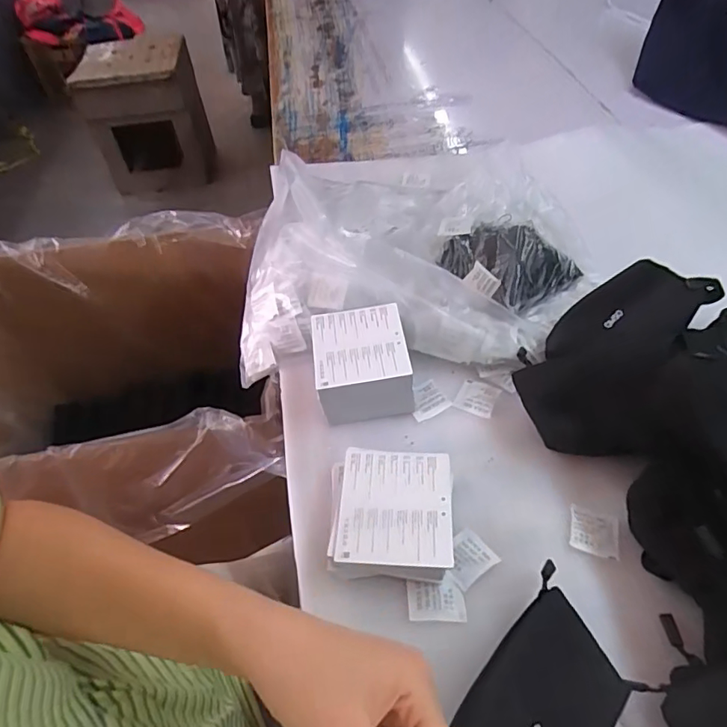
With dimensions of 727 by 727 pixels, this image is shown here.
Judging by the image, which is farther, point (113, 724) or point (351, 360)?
point (351, 360)

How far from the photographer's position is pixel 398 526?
0.415m

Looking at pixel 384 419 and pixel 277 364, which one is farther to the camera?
pixel 277 364

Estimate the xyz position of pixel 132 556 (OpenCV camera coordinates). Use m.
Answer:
(-0.138, 0.115, 0.314)

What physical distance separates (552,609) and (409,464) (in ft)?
0.500

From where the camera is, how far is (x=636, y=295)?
54.1 centimetres

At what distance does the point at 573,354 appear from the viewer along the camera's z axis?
510 millimetres

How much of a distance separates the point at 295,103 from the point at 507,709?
110.9 centimetres

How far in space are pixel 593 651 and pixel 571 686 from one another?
29 millimetres

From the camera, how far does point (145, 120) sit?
6.999 ft

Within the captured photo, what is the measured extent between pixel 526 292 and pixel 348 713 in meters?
0.431

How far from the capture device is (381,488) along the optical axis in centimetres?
44.0

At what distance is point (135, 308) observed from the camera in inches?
45.27

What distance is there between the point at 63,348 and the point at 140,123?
137.5 cm

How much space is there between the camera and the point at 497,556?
42.5 centimetres

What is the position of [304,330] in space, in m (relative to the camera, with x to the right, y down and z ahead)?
(-0.065, -0.036, 0.574)

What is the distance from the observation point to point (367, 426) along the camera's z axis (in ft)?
1.713

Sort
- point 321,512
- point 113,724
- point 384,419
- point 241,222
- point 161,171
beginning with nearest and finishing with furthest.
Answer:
1. point 113,724
2. point 321,512
3. point 384,419
4. point 241,222
5. point 161,171

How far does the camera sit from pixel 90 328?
1167 mm

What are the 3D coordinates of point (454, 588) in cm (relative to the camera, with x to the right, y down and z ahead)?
(7.1, 17.6, 41.1)

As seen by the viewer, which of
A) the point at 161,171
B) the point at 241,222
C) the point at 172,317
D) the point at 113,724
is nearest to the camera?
the point at 113,724

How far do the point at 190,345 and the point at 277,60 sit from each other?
0.648m

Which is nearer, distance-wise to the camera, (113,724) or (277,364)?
(113,724)
